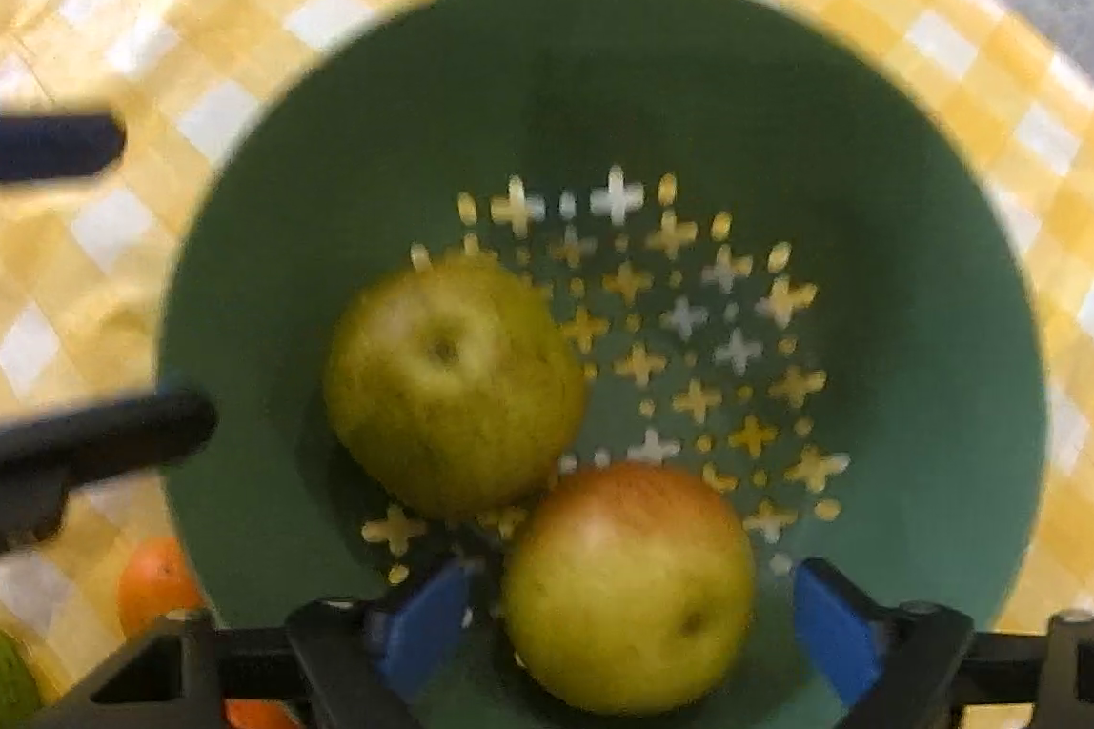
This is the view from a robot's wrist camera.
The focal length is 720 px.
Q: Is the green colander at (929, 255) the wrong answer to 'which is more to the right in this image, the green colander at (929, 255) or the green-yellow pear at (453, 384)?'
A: no
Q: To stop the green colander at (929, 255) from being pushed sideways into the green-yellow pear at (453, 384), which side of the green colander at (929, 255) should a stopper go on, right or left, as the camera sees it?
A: left
